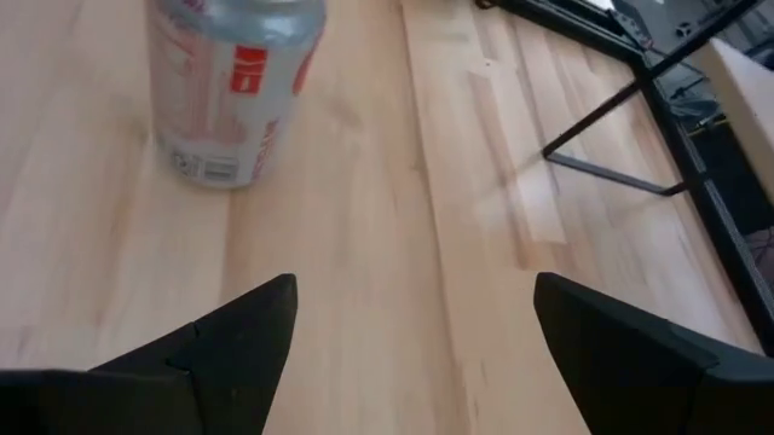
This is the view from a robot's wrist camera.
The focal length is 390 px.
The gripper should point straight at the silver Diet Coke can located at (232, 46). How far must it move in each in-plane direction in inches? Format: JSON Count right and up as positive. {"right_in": -2.5, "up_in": 2.5}
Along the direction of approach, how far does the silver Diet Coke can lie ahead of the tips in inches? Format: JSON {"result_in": 2.0}
